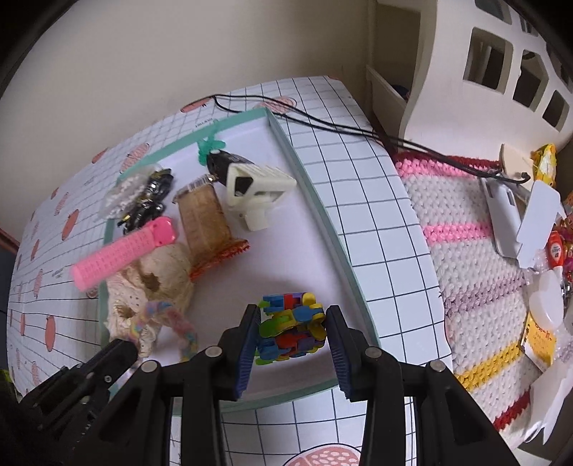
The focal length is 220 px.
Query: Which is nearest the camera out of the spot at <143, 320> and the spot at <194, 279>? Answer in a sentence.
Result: Between the spot at <143, 320> and the spot at <194, 279>, the one closer to the camera is the spot at <143, 320>.
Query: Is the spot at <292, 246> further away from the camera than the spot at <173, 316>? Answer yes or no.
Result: yes
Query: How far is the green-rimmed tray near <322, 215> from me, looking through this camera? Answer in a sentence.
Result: The green-rimmed tray near <322, 215> has a depth from the camera of 163 millimeters.
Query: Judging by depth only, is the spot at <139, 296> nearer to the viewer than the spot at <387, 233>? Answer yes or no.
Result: yes
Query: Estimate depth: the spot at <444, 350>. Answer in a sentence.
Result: The z-distance from the camera to the spot at <444, 350> is 132 millimeters.
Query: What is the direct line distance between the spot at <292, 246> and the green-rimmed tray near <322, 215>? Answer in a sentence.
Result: The straight-line distance between the spot at <292, 246> and the green-rimmed tray near <322, 215> is 37 millimeters.
